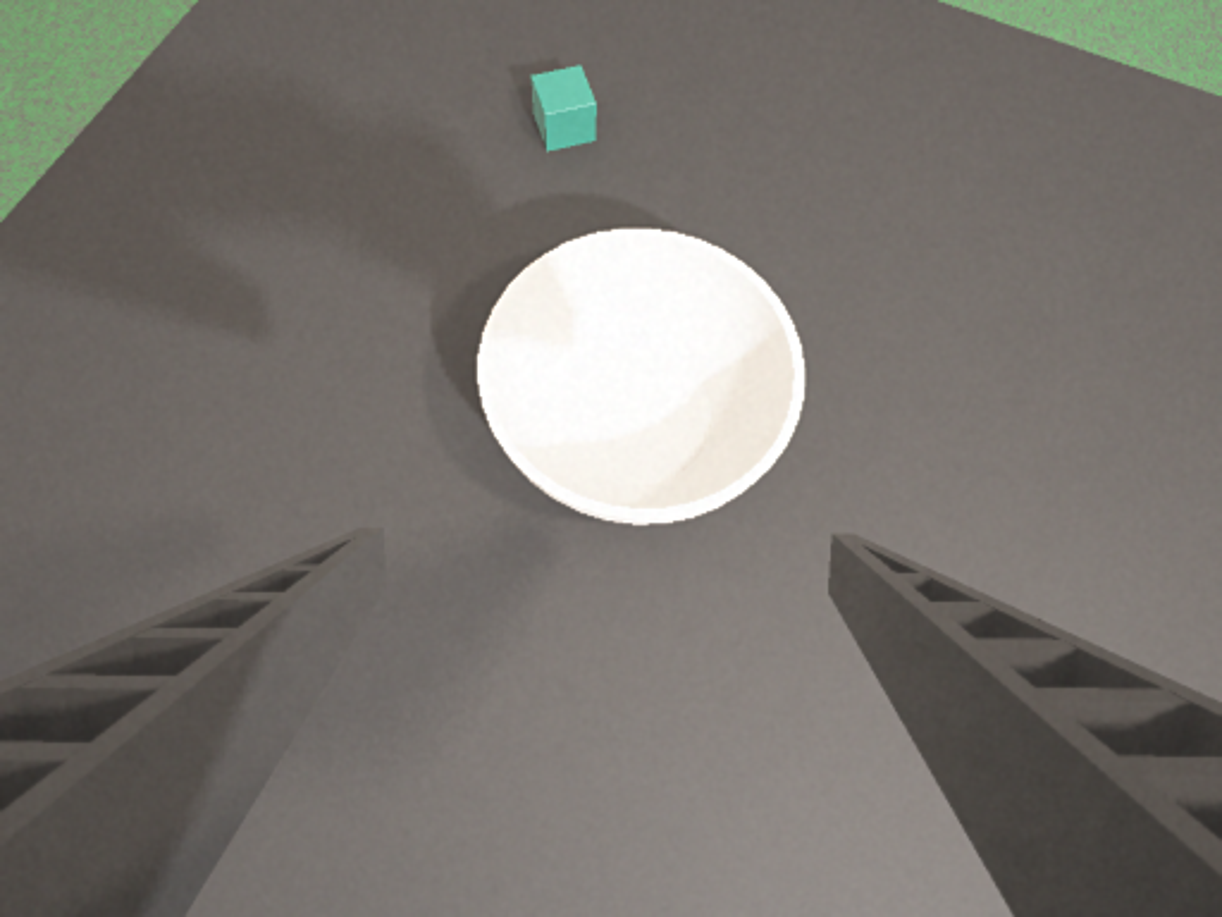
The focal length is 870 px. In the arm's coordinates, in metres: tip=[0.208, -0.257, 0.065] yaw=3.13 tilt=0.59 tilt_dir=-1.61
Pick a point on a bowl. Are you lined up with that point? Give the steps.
Bowl: at (640, 376)
Spot straight below the gripper: (597, 656)
Error right in the image ≈ 0.014 m
Error up in the image ≈ 0.097 m
Image right, in the arm's axes = (cos(yaw), sin(yaw)) = (cos(3.13), sin(3.13)) = (-1.000, 0.012)
Image up, in the arm's axes = (-sin(yaw), cos(yaw)) = (-0.012, -1.000)
Move = error right × image right + error up × image up = 0.014 × (-1.000, 0.012) + 0.097 × (-0.012, -1.000) = (-0.015, -0.097) m
Target = tip + move = (0.208, -0.257) + (-0.015, -0.097) = (0.193, -0.354) m
Distance to move = √((-0.015)² + (-0.097)²) = 0.098 m
Lined up (within 0.02 m)? 0.098 ≥ 0.02, so no
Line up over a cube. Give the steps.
Cube: at (564, 108)
Spot straight below the gripper: (597, 656)
Error right in the image ≈ -0.016 m
Error up in the image ≈ 0.202 m
Image right, in the arm's axes = (cos(yaw), sin(yaw)) = (cos(3.13), sin(3.13)) = (-1.000, 0.012)
Image up, in the arm's axes = (-sin(yaw), cos(yaw)) = (-0.012, -1.000)
Move = error right × image right + error up × image up = -0.016 × (-1.000, 0.012) + 0.202 × (-0.012, -1.000) = (0.014, -0.202) m
Target = tip + move = (0.208, -0.257) + (0.014, -0.202) = (0.222, -0.459) m
Distance to move = √(0.014² + (-0.202)²) = 0.202 m
Already lined up (within 0.02 m)? 0.202 ≥ 0.02, so no
